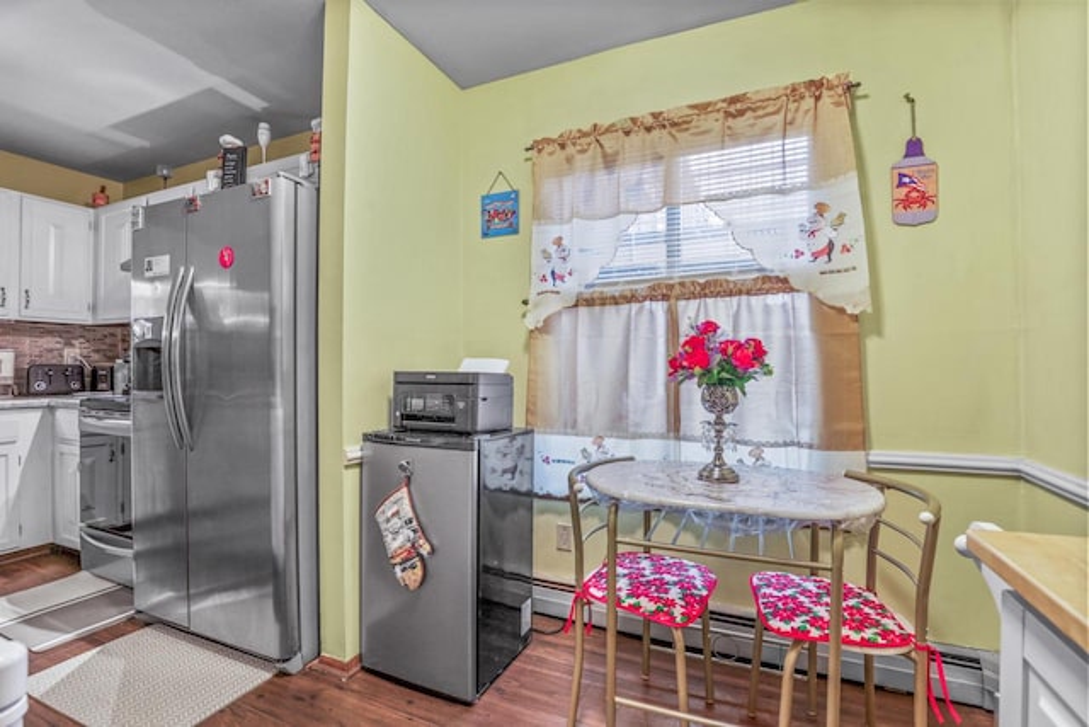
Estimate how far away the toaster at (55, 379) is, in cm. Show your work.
Endpoints: (26, 379), (84, 379)
Physical span: about 39.1 cm
Apparent span = 84 - 26 = 58 px
Focal length: about 500 px
Depth = focal length * physical span / apparent span = 500 * 39.1 / 58 = 337.1 cm
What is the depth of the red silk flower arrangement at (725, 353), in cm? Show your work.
Endpoints: (671, 355), (772, 373)
Physical span: about 33.6 cm
Apparent span = sqrt((772 - 671)^2 + (373 - 355)^2) = 103 px
Depth = focal length * physical span / apparent span = 500 * 33.6 / 103 = 163.1 cm
